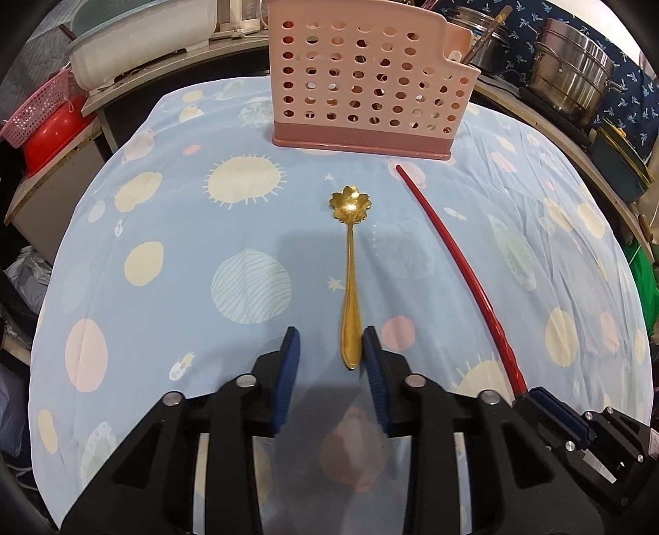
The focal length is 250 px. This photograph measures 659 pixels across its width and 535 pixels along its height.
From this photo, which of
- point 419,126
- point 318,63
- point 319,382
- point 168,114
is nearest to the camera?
point 319,382

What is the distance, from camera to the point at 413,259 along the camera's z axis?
0.157 m

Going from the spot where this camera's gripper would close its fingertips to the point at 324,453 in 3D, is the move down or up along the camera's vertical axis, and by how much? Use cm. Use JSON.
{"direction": "down", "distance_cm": 5.2}

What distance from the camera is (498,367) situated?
0.120 meters

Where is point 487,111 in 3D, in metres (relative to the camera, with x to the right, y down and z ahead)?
(0.273, -0.271, 0.317)

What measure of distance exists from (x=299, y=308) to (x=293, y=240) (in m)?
0.046

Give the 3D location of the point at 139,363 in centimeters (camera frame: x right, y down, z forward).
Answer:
(-10.7, 5.4, 10.5)

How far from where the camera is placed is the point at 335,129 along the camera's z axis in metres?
0.205

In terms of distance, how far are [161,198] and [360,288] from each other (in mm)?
174

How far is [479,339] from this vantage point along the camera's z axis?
0.130 m

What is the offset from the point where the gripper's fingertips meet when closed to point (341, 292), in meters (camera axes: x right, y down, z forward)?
(0.007, -0.021, 0.012)

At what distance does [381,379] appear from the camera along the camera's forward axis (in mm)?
84

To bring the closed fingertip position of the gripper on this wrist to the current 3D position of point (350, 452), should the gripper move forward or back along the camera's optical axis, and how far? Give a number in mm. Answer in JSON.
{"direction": "back", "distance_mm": 35}

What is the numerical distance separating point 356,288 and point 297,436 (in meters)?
0.086

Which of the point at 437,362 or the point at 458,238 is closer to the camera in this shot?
the point at 437,362

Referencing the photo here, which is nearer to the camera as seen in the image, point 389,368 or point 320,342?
point 389,368

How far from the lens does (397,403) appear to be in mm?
72

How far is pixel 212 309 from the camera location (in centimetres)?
13.0

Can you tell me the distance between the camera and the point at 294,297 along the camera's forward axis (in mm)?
139

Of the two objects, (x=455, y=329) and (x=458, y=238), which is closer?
(x=455, y=329)

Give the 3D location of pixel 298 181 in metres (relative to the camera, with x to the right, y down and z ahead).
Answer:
(-0.025, -0.067, 0.190)

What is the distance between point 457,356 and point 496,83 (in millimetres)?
951

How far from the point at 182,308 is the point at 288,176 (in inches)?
5.02

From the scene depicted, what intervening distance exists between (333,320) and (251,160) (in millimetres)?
158

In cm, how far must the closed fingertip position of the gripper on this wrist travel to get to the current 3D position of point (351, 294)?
2.6

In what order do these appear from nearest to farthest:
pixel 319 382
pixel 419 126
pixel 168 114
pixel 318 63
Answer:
pixel 319 382 → pixel 318 63 → pixel 419 126 → pixel 168 114

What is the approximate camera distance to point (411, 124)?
201 millimetres
